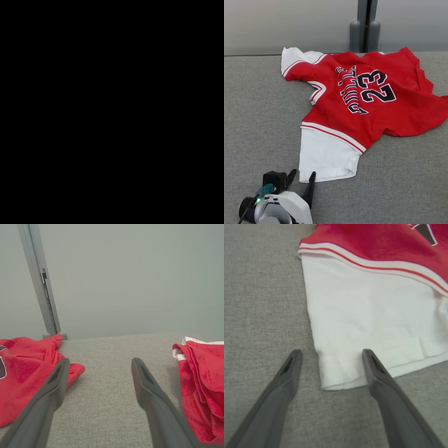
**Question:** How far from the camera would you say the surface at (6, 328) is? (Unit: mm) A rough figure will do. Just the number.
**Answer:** 645

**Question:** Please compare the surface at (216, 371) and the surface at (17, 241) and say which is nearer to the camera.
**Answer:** surface at (216, 371)

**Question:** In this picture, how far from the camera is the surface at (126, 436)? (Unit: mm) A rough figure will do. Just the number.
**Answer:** 163

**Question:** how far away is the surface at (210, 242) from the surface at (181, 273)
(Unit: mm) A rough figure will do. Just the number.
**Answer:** 129

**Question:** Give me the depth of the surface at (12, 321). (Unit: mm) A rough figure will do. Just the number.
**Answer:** 634

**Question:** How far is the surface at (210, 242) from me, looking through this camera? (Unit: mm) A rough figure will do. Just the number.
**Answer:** 583

